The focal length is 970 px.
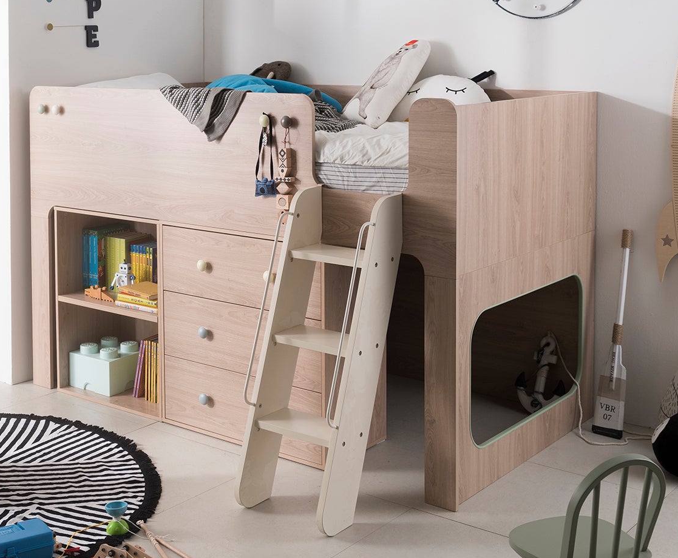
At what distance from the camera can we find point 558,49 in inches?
130

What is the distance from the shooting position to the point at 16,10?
11.1ft

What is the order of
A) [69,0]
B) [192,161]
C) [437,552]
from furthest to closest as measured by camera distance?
[69,0]
[192,161]
[437,552]

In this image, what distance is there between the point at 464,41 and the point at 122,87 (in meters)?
1.24

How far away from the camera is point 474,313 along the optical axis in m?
2.68

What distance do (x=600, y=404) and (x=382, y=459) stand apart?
0.78 metres

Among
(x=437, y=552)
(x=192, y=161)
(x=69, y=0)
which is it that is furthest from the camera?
(x=69, y=0)

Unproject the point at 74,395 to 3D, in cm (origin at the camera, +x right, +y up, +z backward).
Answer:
(-97, -43, -352)

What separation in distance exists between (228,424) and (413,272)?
107cm

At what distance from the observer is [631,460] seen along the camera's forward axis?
1.75m

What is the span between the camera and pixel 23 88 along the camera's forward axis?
3487 millimetres

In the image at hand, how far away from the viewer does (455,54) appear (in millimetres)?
3498

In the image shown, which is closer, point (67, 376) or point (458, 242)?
point (458, 242)

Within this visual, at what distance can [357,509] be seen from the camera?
2656mm

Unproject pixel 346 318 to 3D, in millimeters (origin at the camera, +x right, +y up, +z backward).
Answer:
(18, -99, -2456)

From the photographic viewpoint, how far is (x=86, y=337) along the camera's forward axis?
3673mm

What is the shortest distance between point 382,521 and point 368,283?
2.09ft

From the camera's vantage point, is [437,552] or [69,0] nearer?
[437,552]

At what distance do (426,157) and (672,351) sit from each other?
1.26 metres

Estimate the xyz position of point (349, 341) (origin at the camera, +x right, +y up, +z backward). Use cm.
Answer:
(3, -16, -248)

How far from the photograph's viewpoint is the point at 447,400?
2.63 metres

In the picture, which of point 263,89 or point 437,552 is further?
point 263,89

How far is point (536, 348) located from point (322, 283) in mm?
1039
